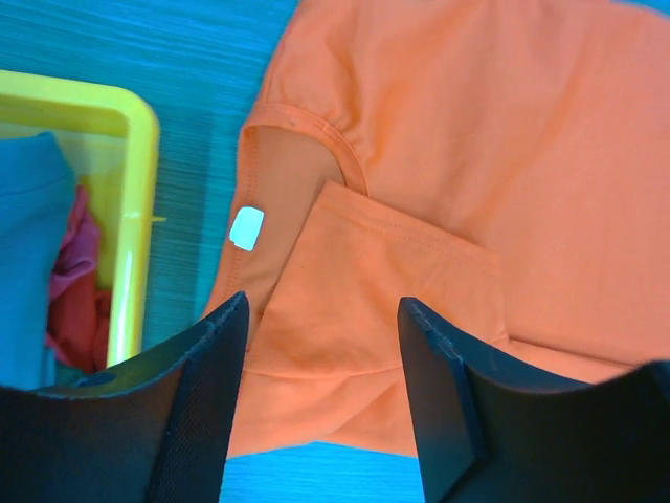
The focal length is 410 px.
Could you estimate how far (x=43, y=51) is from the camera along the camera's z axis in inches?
9.79

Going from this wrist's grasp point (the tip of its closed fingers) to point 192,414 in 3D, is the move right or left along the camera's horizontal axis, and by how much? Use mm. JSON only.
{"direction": "left", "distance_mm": 27}

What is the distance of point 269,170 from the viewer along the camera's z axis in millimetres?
271

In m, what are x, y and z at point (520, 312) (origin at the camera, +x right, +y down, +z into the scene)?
(0.136, 0.043, 0.301)

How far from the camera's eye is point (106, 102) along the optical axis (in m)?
0.200

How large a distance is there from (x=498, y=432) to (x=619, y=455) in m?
0.023

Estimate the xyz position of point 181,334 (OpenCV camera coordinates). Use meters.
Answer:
(-0.040, 0.021, 0.106)

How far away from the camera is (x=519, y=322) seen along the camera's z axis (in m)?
0.301

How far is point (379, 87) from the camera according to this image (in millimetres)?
276

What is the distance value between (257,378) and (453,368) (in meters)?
0.215

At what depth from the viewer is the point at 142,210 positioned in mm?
203

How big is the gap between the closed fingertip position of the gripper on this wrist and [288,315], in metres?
0.133

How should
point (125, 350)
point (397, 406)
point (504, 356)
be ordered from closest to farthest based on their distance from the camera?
1. point (504, 356)
2. point (125, 350)
3. point (397, 406)

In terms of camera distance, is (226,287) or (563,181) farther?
(563,181)

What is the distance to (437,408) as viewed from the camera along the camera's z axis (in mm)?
99

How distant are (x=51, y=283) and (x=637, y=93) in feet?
1.329

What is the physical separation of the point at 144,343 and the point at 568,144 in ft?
1.071

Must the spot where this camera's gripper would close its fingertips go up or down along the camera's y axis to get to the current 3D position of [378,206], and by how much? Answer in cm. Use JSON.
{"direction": "up", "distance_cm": 5.0}

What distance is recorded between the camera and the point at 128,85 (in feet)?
0.841

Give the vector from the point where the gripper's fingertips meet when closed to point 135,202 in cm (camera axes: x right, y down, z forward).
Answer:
(-9.6, -4.3, 5.3)

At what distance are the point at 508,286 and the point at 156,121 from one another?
0.828 feet

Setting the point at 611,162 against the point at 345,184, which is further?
the point at 611,162

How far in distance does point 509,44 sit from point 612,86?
0.278ft

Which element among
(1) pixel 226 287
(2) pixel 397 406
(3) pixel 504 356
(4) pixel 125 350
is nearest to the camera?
(3) pixel 504 356

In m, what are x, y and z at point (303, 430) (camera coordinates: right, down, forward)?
(-0.023, 0.122, 0.284)

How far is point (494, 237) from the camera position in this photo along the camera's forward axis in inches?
11.58

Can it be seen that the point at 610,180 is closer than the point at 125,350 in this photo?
No
